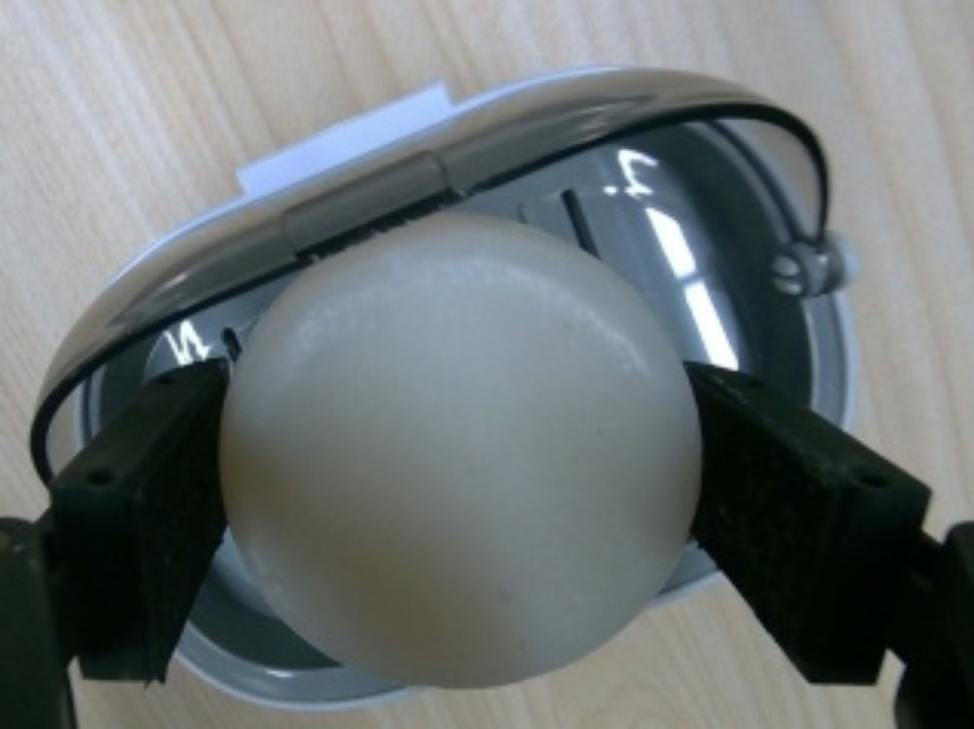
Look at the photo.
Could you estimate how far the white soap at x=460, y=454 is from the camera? 2.9 in
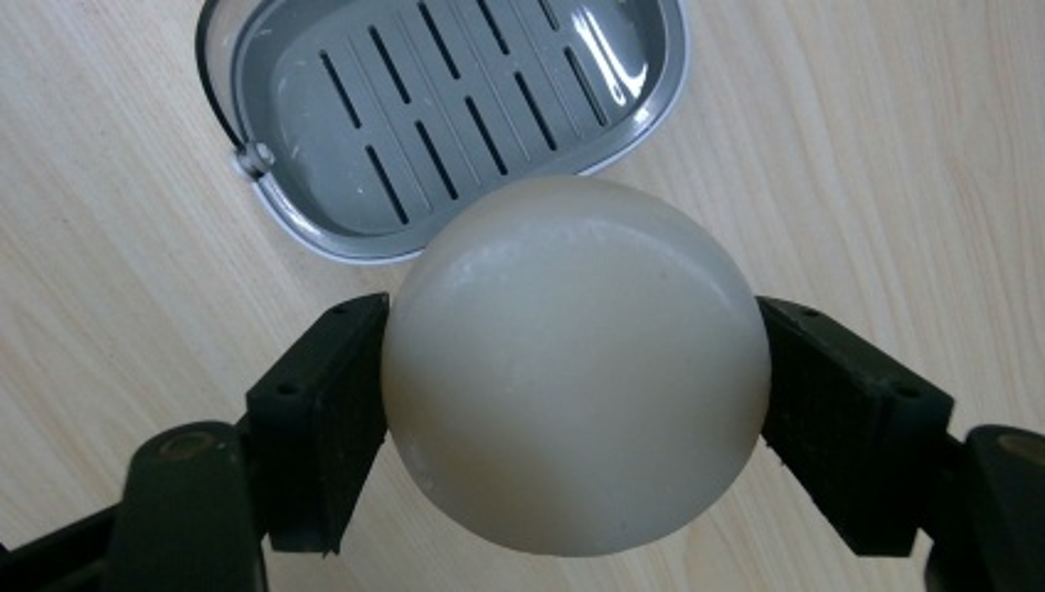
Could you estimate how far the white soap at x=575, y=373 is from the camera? 2.9 in
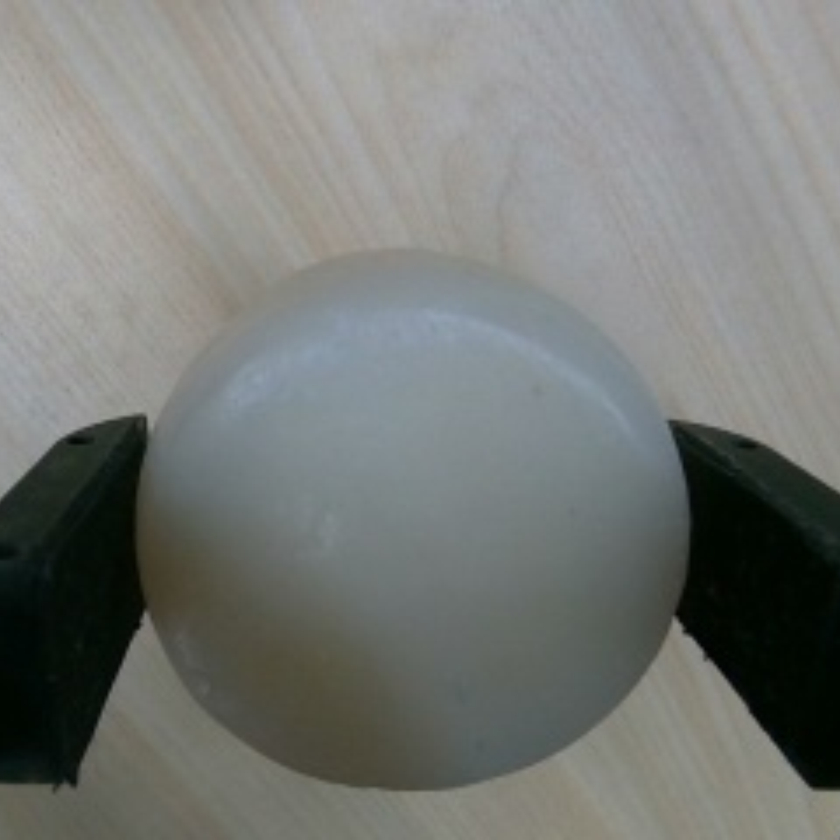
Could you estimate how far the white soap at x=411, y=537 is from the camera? 2.9 in
